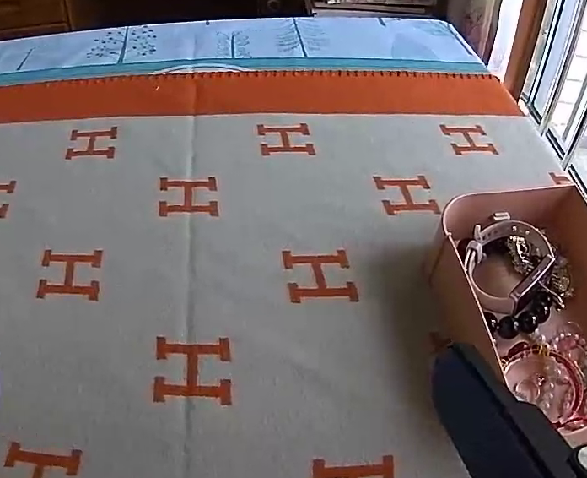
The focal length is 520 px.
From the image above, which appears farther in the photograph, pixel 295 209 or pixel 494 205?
pixel 295 209

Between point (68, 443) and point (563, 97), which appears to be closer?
point (68, 443)

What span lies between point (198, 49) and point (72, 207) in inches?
10.57

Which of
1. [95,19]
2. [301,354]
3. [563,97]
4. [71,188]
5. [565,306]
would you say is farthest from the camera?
[95,19]

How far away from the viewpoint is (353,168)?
1.409ft

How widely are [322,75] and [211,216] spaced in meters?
0.227

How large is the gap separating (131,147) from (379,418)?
11.94 inches

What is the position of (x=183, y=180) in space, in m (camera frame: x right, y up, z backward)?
(-0.088, 0.047, -0.408)

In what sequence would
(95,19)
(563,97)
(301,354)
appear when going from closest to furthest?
(301,354)
(563,97)
(95,19)

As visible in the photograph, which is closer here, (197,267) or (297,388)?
(297,388)

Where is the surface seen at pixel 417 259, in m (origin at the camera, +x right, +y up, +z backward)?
(0.089, -0.016, -0.367)

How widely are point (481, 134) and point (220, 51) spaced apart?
0.299m

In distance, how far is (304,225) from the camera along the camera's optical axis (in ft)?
1.255

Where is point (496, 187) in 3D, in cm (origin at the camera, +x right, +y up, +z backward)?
(17.6, 4.1, -42.3)

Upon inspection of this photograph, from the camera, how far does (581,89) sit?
920 mm

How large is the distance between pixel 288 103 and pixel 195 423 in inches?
12.46

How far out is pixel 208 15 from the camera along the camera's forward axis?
1.387m

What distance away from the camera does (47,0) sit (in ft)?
3.652

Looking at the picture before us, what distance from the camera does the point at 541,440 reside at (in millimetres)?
80

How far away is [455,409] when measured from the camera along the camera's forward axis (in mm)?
108

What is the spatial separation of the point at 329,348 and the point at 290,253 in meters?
0.078

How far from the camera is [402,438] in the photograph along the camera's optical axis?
280mm

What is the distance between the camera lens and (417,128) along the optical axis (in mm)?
470
